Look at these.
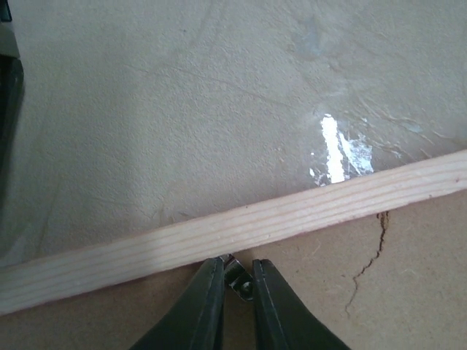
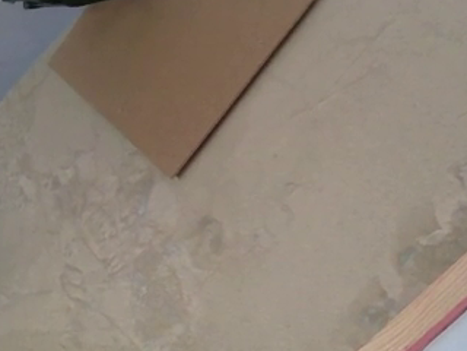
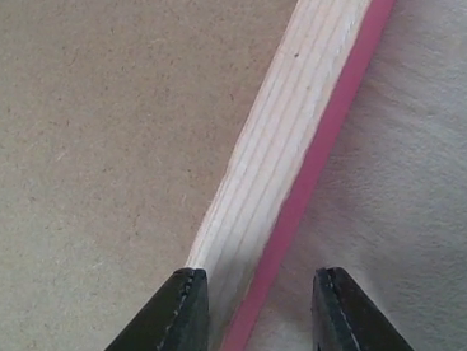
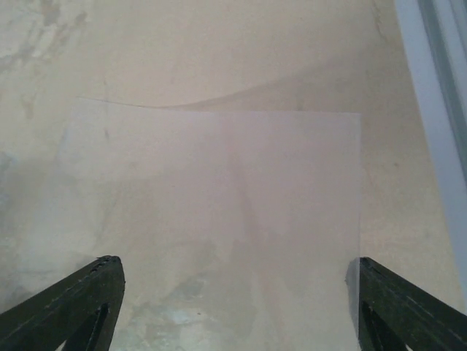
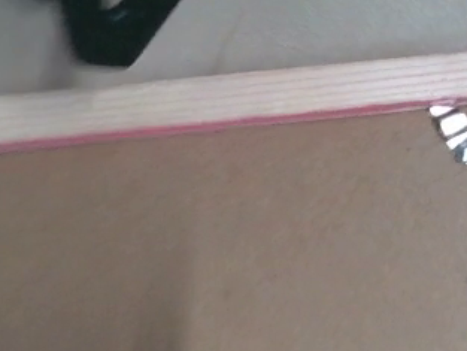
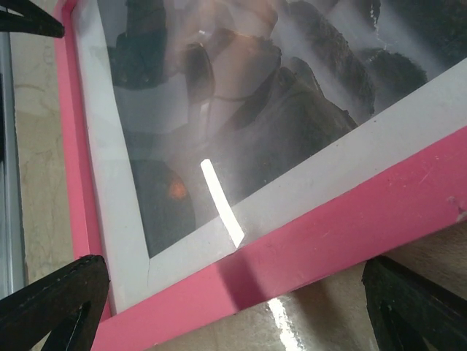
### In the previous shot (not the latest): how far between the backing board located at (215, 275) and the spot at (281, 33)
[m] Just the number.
0.080

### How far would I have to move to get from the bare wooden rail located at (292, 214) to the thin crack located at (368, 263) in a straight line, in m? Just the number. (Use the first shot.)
0.035

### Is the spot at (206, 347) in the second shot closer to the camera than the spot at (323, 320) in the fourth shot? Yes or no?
No

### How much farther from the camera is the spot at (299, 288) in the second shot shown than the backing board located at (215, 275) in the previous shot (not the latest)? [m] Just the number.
0.135

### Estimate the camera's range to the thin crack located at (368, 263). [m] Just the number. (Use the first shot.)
0.107

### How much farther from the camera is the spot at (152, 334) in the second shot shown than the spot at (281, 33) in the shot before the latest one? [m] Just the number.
0.156

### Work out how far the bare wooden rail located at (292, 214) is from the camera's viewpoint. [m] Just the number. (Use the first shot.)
0.106

